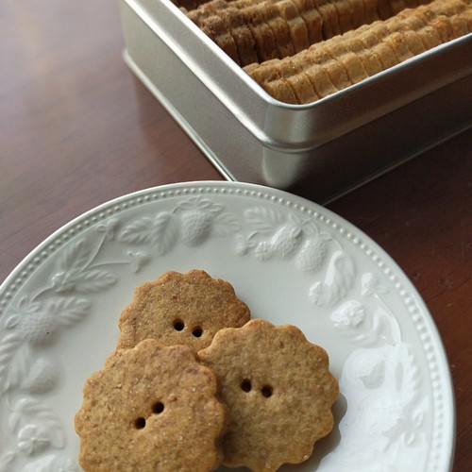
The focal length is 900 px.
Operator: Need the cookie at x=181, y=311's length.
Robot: 5.2 centimetres
